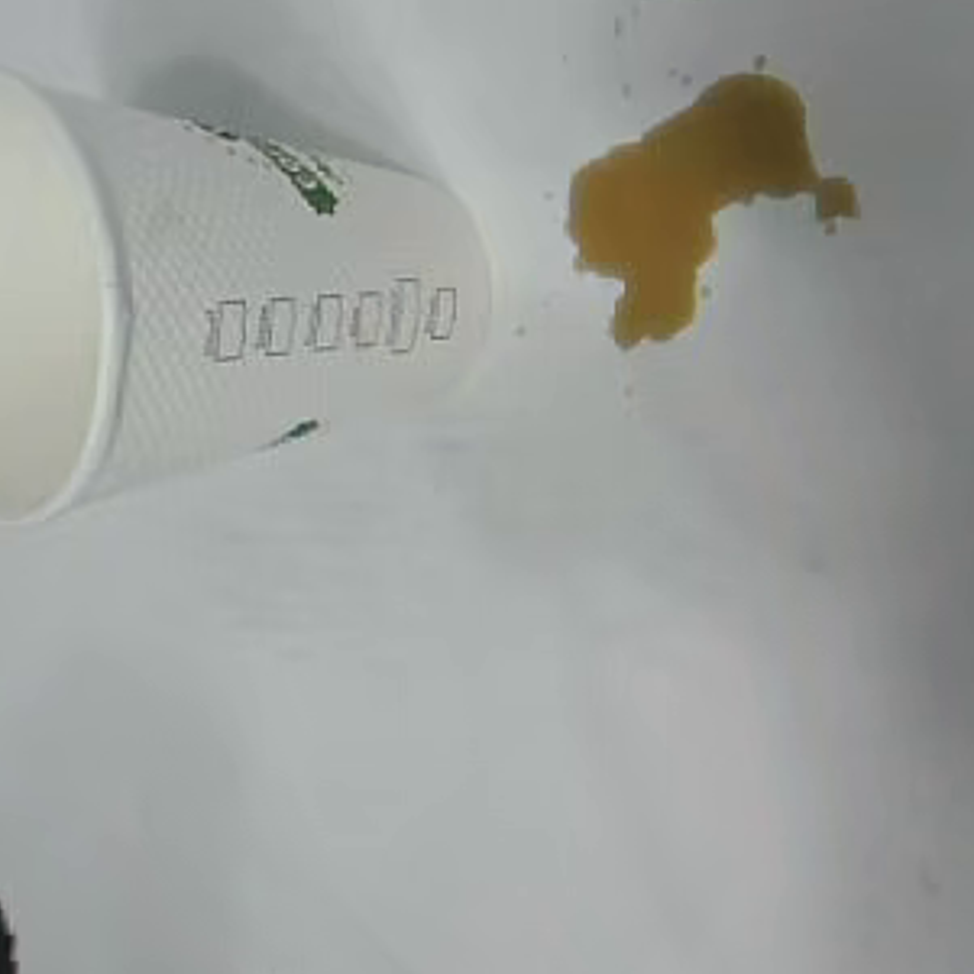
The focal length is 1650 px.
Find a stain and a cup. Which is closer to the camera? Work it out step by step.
Stain: at (642, 202), depth: about 35.8 cm
Cup: at (131, 299), depth: about 29.6 cm
Comparison: 29.6 < 35.8
Closer: cup
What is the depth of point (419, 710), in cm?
42.2
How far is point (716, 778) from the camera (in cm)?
36.5
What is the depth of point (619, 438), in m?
0.370
